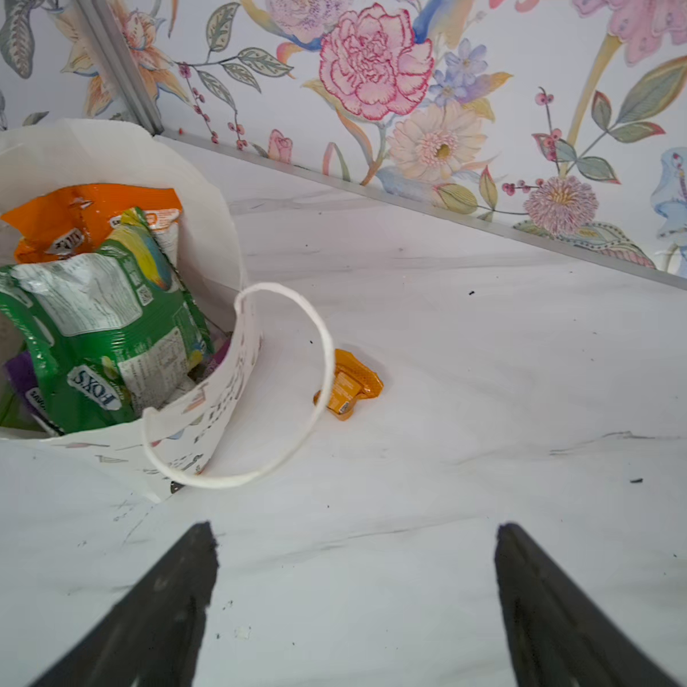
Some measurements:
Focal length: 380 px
Question: Consider two claims. First: the green packet near (x=105, y=313) is farther from the lens than the small orange sachet near (x=356, y=385). Second: the small orange sachet near (x=356, y=385) is farther from the lens than the green packet near (x=105, y=313). Which one is wrong, the first claim or the second claim?
A. the second claim B. the first claim
Answer: B

Question: If you cut the photo vertically between the small orange sachet near (x=356, y=385) and the green packet near (x=105, y=313), would the green packet near (x=105, y=313) be on the right-hand piece?
A. yes B. no
Answer: B

Question: With focus locked on the small orange sachet near (x=356, y=385), does the green packet near (x=105, y=313) sit behind the focus or in front of the focus?
A. in front of the focus B. behind the focus
Answer: A

Question: Rotate this picture by 180°. Which side is the small orange sachet near (x=356, y=385) on relative to the green packet near (x=105, y=313), left or right?
A. right B. left
Answer: B

